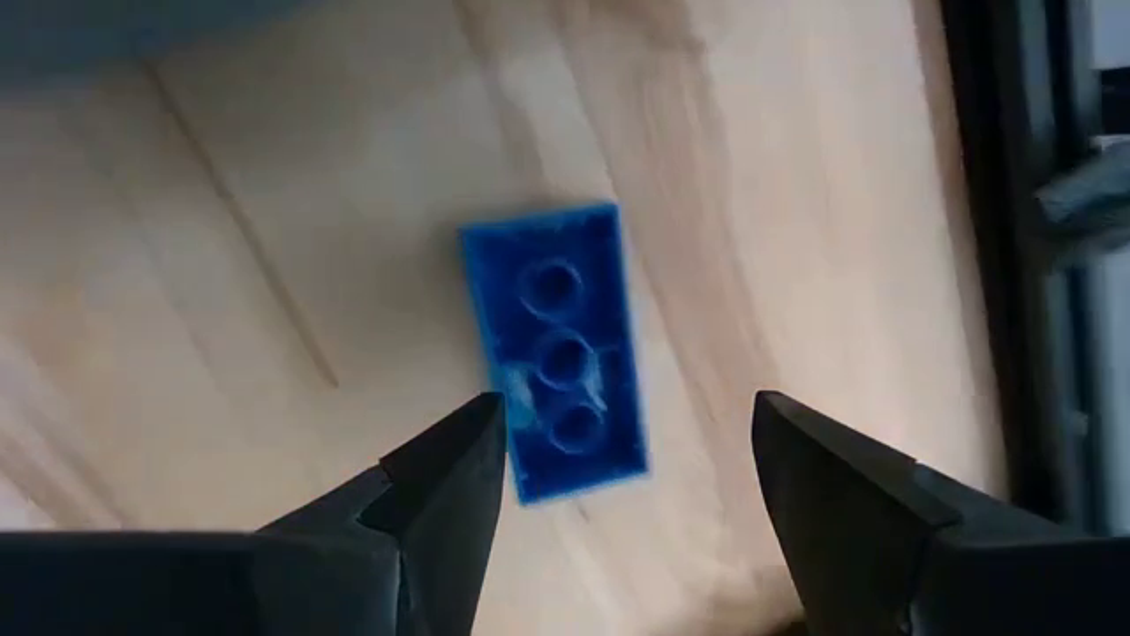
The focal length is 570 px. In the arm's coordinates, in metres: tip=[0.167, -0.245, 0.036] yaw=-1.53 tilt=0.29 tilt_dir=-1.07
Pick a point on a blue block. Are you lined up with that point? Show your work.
Blue block: pixel (564, 375)
Going straight down, the gripper lands at: (596, 382)
Offset right in the picture: about -0.008 m
Offset up in the picture: about 0.002 m
Picture right, in the arm's axes = (cos(yaw), sin(yaw)) = (cos(-1.53), sin(-1.53)) = (0.041, -0.999)
Picture up, in the arm's axes = (-sin(yaw), cos(yaw)) = (0.999, 0.041)
Move = offset right * picture right + offset up * picture up = -0.008 * (0.041, -0.999) + 0.002 * (0.999, 0.041) = (0.002, 0.008) m
New position = tip + move = (0.167, -0.245) + (0.002, 0.008) = (0.169, -0.237) m
Length of the move = sqrt(0.002^2 + 0.008^2) = 0.008 m
Lined up (within 0.02 m)? 0.008 < 0.02, so yes
